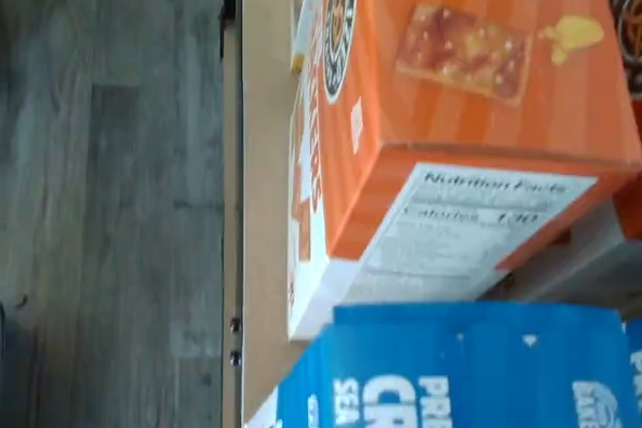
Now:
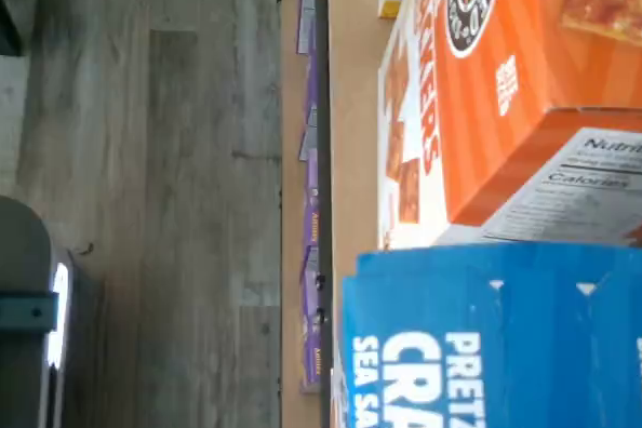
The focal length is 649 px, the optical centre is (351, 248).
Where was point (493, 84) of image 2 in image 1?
[349, 126]
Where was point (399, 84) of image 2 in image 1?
[299, 130]
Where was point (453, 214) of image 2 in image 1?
[330, 248]
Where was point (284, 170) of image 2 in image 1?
[226, 219]
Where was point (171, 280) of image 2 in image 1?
[108, 332]
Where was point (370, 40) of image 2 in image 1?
[283, 90]
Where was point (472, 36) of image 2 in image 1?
[338, 83]
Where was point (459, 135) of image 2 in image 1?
[333, 174]
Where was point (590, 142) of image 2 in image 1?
[429, 176]
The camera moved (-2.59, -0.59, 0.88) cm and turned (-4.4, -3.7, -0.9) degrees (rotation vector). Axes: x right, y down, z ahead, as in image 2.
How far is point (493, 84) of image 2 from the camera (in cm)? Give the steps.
Match in image 1: (349, 126)
Lens distortion: small
With the camera's turn undone = (349, 126) rotated by (4.4, 3.7, 0.9) degrees = (394, 74)
Shift in x = 394 - 493 = -99 px
Pixels from centre = 394 - 351 = 43 px
Depth = (focal length × move right - pixels from centre × move ahead) / shift = (649 × (-2.59) - 43 × 0.88) / (-99) = (-1680.91 - 37.84) / (-99) = -1718.75 / (-99) = 17.4 cm
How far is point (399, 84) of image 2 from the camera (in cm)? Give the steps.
Match in image 1: (299, 130)
Lens distortion: small
With the camera's turn undone = (299, 130) rotated by (4.4, 3.7, 0.9) degrees = (343, 78)
Shift in x = 343 - 399 = -56 px
Pixels from centre = 343 - 351 = -8 px
Depth = (focal length × move right - pixels from centre × move ahead) / shift = (649 × (-2.59) - (-8) × 0.88) / (-56) = (-1680.91 - (-7.04)) / (-56) = -1673.87 / (-56) = 29.9 cm
